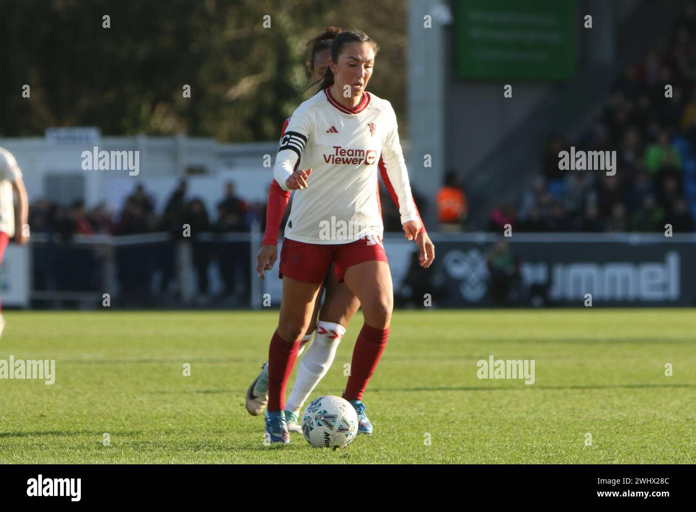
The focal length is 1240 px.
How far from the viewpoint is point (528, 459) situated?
6168 millimetres

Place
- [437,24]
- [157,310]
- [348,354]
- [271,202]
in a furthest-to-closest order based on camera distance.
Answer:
[437,24] → [157,310] → [348,354] → [271,202]

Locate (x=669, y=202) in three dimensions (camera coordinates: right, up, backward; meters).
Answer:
(6.40, 1.06, -24.75)

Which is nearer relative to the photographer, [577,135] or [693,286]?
[693,286]

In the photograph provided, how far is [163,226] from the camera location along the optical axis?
77.1 ft

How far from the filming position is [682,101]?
29016 mm

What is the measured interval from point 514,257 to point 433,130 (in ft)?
19.9

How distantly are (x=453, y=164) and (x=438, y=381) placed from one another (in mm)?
20535

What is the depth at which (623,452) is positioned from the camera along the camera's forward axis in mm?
6418

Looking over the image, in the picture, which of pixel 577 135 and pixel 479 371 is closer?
pixel 479 371

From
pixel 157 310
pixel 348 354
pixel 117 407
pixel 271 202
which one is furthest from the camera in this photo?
pixel 157 310

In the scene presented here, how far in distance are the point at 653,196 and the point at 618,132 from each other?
3551mm

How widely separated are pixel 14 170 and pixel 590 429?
5.88m

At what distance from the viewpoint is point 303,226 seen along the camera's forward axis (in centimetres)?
679

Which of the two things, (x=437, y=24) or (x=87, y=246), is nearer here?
(x=87, y=246)

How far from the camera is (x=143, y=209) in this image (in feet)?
81.7

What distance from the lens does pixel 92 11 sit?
155ft

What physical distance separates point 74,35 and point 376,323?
4293 centimetres

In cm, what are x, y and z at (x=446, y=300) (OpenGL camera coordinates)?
(179, -81, -2267)

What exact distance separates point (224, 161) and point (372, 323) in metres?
27.7

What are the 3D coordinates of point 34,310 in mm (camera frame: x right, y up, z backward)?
(-5528, -968, -21938)

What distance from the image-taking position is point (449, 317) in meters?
19.7

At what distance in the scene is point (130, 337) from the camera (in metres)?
15.2
